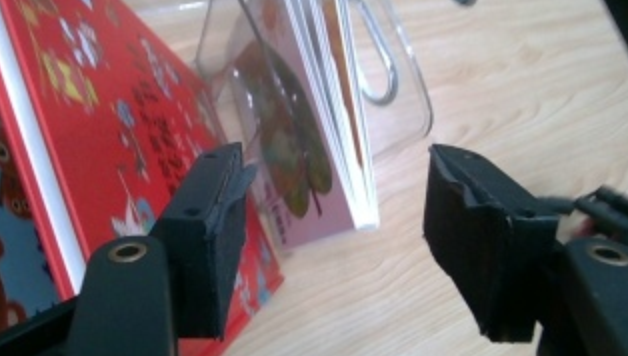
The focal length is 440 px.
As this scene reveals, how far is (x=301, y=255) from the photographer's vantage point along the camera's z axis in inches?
14.33

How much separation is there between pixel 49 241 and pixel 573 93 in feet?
1.989

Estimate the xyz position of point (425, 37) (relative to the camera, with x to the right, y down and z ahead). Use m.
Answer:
(0.123, -0.157, 0.485)

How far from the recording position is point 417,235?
0.412 metres

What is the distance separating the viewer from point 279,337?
34.0 centimetres

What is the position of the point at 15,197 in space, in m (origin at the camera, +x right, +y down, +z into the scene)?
(-0.117, 0.007, 0.163)

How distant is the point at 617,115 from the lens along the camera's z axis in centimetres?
57.4

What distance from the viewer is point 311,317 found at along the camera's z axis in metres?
0.354

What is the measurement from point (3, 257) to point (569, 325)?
0.165 m

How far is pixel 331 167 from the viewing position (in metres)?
0.248

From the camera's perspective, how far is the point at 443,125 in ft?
1.512

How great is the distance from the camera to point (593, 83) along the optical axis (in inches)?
22.59

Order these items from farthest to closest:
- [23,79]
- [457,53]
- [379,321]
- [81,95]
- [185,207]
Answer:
[457,53]
[379,321]
[81,95]
[23,79]
[185,207]

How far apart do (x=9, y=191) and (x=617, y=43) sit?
0.730 metres

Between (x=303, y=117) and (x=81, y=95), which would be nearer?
(x=81, y=95)

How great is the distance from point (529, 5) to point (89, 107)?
589 millimetres

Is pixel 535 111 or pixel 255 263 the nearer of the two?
pixel 255 263
